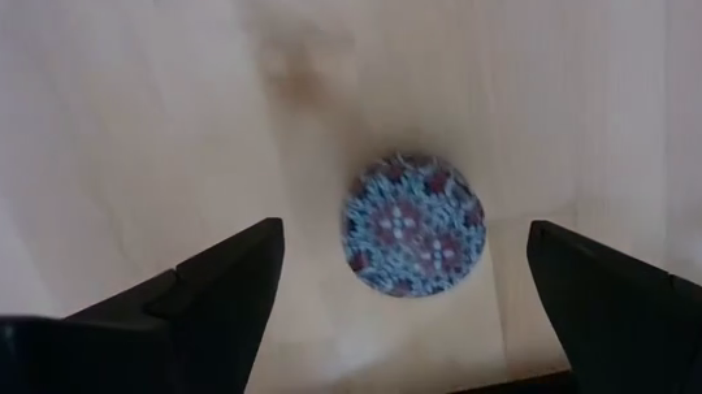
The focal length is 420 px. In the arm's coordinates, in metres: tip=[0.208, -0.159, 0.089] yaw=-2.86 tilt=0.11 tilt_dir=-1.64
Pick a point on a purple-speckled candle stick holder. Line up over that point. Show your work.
Purple-speckled candle stick holder: pixel (410, 225)
Spot straight below the gripper: (385, 173)
Offset right in the image: about 0.011 m
Offset up in the image: about -0.021 m
Image right, in the arm's axes = (cos(yaw), sin(yaw)) = (cos(-2.86), sin(-2.86)) = (-0.961, -0.278)
Image up, in the arm's axes = (-sin(yaw), cos(yaw)) = (0.278, -0.961)
Move = offset right * image right + offset up * image up = 0.011 * (-0.961, -0.278) + (-0.021) * (0.278, -0.961) = (-0.016, 0.017) m
New position = tip + move = (0.208, -0.159) + (-0.016, 0.017) = (0.192, -0.142) m
Distance to move = sqrt((-0.016)^2 + 0.017^2) = 0.023 m
Already lined up (within 0.02 m)? 0.023 >= 0.02, so no
